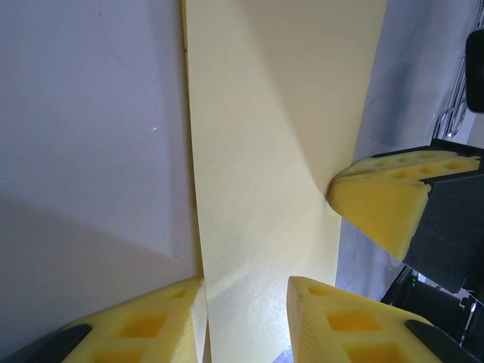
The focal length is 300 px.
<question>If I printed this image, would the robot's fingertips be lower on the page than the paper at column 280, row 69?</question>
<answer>Yes.</answer>
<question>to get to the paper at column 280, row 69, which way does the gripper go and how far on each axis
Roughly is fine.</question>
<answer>1 cm right, 6 cm up and 3 cm forward.</answer>
